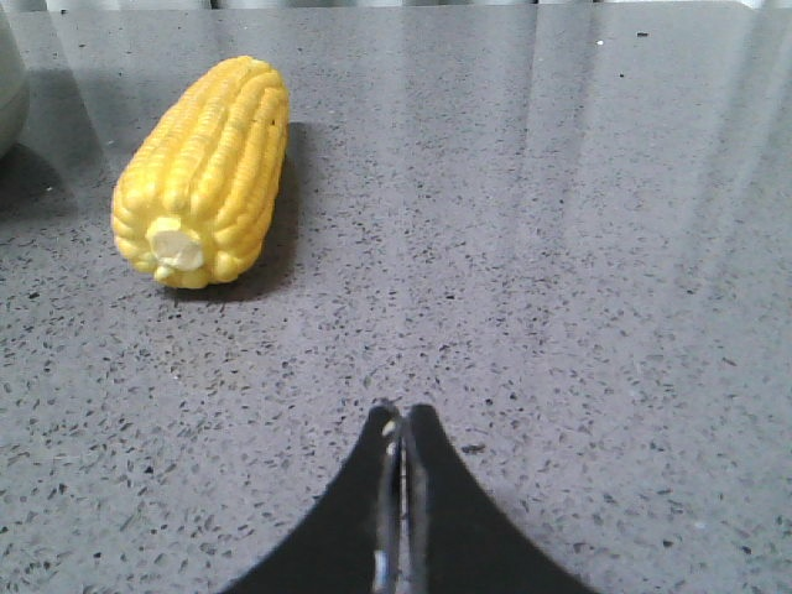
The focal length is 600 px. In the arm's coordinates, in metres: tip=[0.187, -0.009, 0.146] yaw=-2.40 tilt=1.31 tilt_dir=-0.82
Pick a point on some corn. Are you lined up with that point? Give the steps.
Corn: at (204, 167)
Where the gripper would land if lowered straight down: (410, 561)
Offset right in the image ≈ -0.064 m
Offset up in the image ≈ 0.110 m
Image right, in the arm's axes = (cos(yaw), sin(yaw)) = (cos(-2.40), sin(-2.40)) = (-0.737, -0.675)
Image up, in the arm's axes = (-sin(yaw), cos(yaw)) = (0.675, -0.737)
Move = offset right × image right + offset up × image up = -0.064 × (-0.737, -0.675) + 0.110 × (0.675, -0.737) = (0.121, -0.038) m
Target = tip + move = (0.187, -0.009) + (0.121, -0.038) = (0.308, -0.047) m
Length of the move = √(0.121² + (-0.038)²) = 0.127 m
Lined up (within 0.02 m)? 0.127 ≥ 0.02, so no
